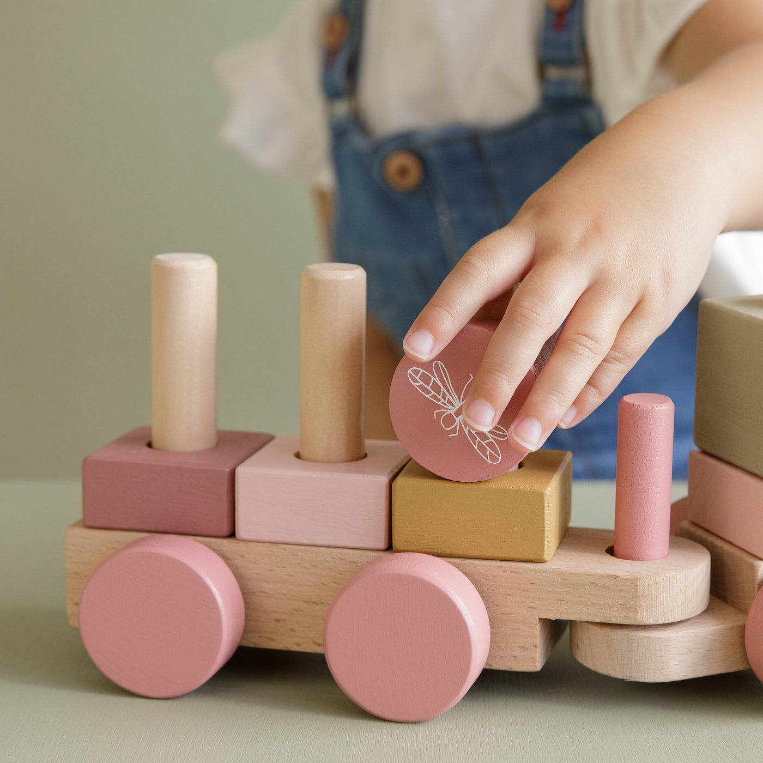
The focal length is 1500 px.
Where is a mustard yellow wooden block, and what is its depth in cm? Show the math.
Location: (485, 511)
Endpoints: (392, 520), (569, 502)
Apparent size = sqrt((569 - 392)**2 + (520 - 502)**2) = 178 px
Real size ~ 4.0 cm
Distance from the camera = focal length * real size / apparent size = 1500 * 4.0 / 178 = 33.7 cm
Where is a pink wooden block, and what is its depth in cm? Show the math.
Location: (165, 484)
Endpoints: (82, 494), (272, 438)
Apparent size = sqrt((272 - 82)**2 + (494 - 438)**2) = 198 px
Real size ~ 4.6 cm
Distance from the camera = focal length * real size / apparent size = 1500 * 4.6 / 198 = 34.8 cm
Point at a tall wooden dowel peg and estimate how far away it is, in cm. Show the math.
Location: (333, 363)
Endpoints: (331, 462), (333, 262)
Apparent size = sqrt((333 - 331)**2 + (462 - 262)**2) = 200 px
Real size ~ 4.6 cm
Distance from the camera = focal length * real size / apparent size = 1500 * 4.6 / 200 = 34.5 cm
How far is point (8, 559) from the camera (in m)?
0.422
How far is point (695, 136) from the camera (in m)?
0.341
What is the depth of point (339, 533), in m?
0.342
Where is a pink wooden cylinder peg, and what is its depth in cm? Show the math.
Location: (644, 477)
Endpoints: (641, 559), (647, 393)
Apparent size = sqrt((647 - 641)**2 + (559 - 393)**2) = 166 px
Real size ~ 3.7 cm
Distance from the camera = focal length * real size / apparent size = 1500 * 3.7 / 166 = 33.4 cm
